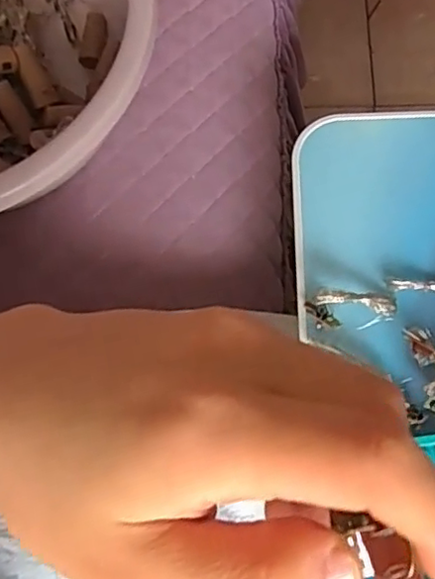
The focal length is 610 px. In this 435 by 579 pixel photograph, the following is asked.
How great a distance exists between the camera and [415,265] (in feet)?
1.401

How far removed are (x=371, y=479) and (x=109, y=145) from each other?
464 mm

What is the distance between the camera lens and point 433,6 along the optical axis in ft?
3.296

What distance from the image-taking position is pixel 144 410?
0.445 ft

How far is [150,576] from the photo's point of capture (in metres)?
0.140

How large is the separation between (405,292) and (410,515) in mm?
311

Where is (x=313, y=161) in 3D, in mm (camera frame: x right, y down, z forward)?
(77, -101, 457)

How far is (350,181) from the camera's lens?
0.450 m

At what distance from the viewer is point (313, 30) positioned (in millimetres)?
1050

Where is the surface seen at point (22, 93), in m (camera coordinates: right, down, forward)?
(-0.152, -0.160, 0.496)

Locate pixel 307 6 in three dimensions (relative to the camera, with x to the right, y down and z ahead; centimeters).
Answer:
(16.7, -52.4, 104.1)

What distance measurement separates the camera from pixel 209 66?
558mm

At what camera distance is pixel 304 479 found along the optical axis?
12.3 centimetres

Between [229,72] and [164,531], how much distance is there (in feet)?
1.616

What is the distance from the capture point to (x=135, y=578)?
0.464ft
